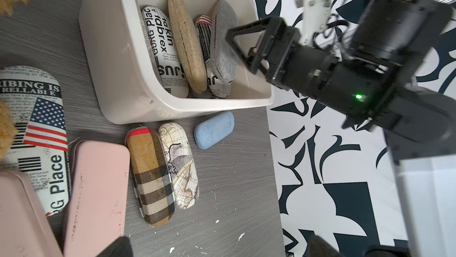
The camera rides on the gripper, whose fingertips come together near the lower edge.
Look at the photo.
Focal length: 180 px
What distance is the pink cases at pixel (98, 198) from the robot's fingertips, in centimetres? -> 21.3 cm
